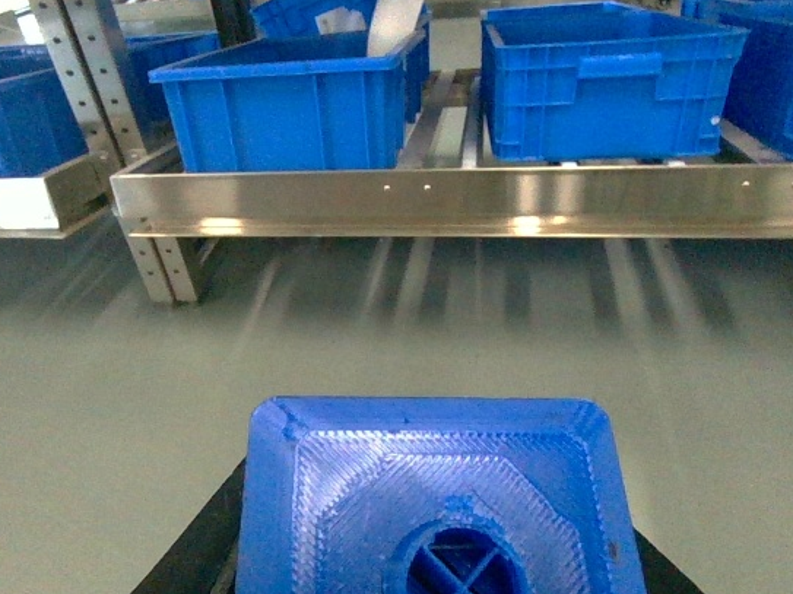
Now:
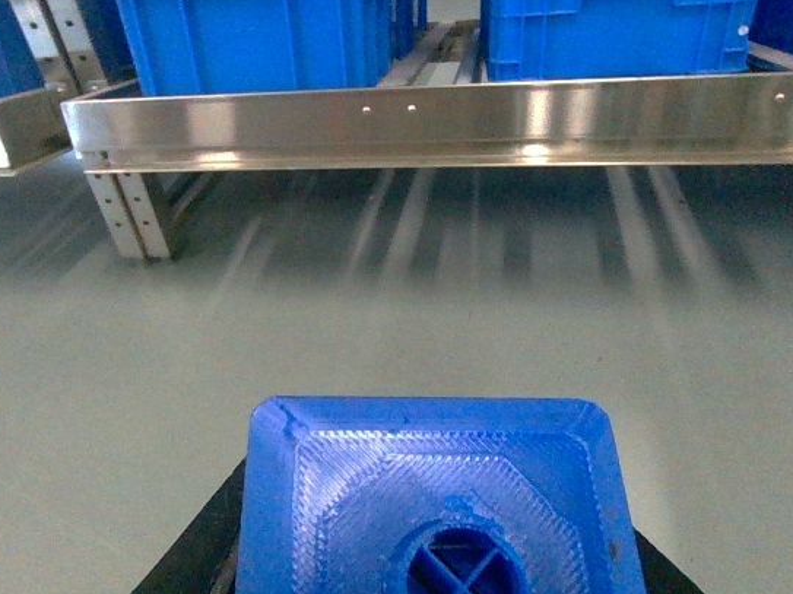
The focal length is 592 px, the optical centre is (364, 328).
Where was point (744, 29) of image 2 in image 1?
[715, 120]
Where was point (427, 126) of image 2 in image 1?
[439, 201]
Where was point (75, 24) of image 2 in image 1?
[119, 101]
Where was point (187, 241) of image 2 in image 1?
[211, 285]
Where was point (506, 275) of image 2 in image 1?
[508, 320]
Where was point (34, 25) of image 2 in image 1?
[82, 103]
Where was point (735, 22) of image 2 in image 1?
[708, 114]
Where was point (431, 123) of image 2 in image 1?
[443, 199]
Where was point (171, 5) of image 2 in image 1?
[215, 97]
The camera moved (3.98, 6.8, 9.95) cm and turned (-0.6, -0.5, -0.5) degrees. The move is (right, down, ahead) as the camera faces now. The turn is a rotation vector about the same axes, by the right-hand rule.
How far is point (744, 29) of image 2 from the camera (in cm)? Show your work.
In image 1: (715, 120)
Lens distortion: small
Corrected for the turn = (715, 120) rotated by (0.6, 0.5, 0.5) degrees = (725, 115)
Disparity in y = 115 − 29 = 86 px
Pixels from centre = 115 − 328 = -213 px
Depth = (focal length × move down − pixels from centre × move ahead) ÷ disparity = (592 × 6.8 − (-213) × 9.95) ÷ 86 = (4025.6 − (-2119.35)) ÷ 86 = 6144.95 ÷ 86 = 71.5 cm
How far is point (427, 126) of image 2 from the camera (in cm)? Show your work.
In image 1: (439, 201)
Lens distortion: small
Corrected for the turn = (439, 201) rotated by (0.6, 0.5, 0.5) degrees = (446, 195)
Disparity in y = 195 − 126 = 69 px
Pixels from centre = 195 − 328 = -133 px
Depth = (focal length × move down − pixels from centre × move ahead) ÷ disparity = (592 × 6.8 − (-133) × 9.95) ÷ 69 = (4025.6 − (-1323.35)) ÷ 69 = 5348.95 ÷ 69 = 77.5 cm
